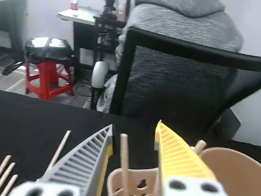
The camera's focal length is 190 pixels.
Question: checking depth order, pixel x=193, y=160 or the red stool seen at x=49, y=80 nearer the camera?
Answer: pixel x=193, y=160

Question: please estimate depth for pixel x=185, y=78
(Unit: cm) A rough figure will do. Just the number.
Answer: 53

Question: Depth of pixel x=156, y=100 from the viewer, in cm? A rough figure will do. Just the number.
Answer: 60

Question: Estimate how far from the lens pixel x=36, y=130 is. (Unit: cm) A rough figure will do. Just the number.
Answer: 41

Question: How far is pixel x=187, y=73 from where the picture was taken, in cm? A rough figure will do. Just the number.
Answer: 51

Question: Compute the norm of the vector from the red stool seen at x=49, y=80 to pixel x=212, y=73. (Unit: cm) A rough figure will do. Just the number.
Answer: 131

